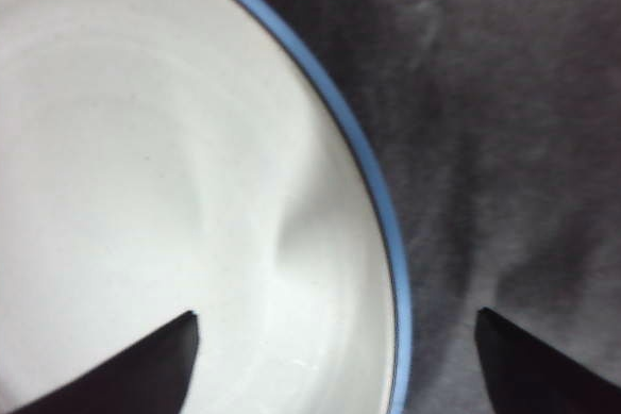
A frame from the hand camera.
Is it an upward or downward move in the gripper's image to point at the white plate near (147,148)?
up
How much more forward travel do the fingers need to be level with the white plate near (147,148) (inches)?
2 inches
